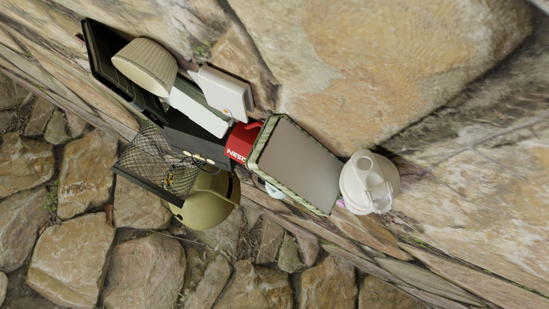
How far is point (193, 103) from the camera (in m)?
0.769
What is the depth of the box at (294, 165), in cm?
73.7
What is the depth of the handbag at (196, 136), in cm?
97.0
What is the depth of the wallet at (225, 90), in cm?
69.5
